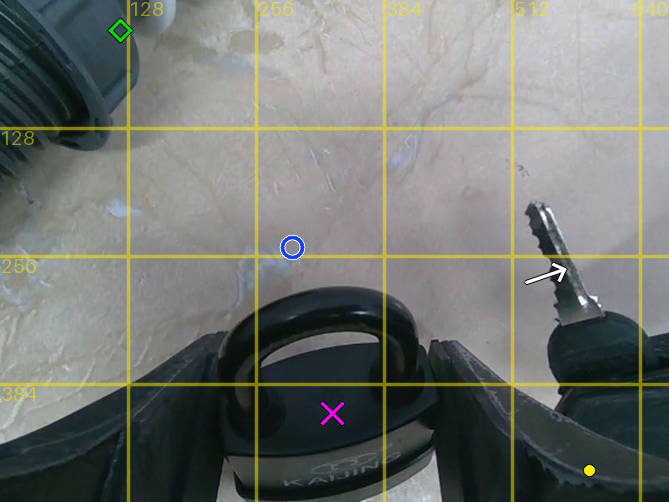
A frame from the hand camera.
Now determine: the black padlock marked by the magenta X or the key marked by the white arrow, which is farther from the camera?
The key lies farther out.

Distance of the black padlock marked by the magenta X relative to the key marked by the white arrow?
2.8 in

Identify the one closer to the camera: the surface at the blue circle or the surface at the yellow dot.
That would be the surface at the yellow dot.

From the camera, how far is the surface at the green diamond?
Around 5.0 in.

